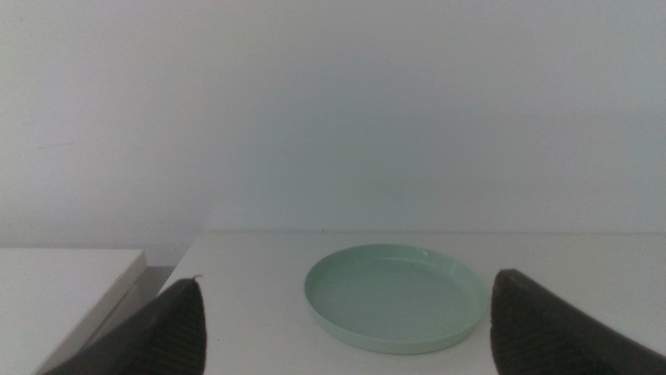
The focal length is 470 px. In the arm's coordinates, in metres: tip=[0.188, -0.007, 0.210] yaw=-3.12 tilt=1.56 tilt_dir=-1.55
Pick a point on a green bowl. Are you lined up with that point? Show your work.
Green bowl: at (395, 297)
Where the gripper would land if lowered straight down: below the image
Error right in the image ≈ 0.071 m
Error up in the image ≈ 0.325 m
Image right, in the arm's axes = (cos(yaw), sin(yaw)) = (cos(-3.12), sin(-3.12)) = (-1.000, -0.022)
Image up, in the arm's axes = (-sin(yaw), cos(yaw)) = (0.022, -1.000)
Move = error right * image right + error up * image up = 0.071 * (-1.000, -0.022) + 0.325 * (0.022, -1.000) = (-0.064, -0.327) m
New position = tip + move = (0.188, -0.007) + (-0.064, -0.327) = (0.124, -0.334) m
Distance to move = sqrt((-0.064)^2 + (-0.327)^2) = 0.333 m
Lined up (within 0.02 m)? 0.333 >= 0.02, so no
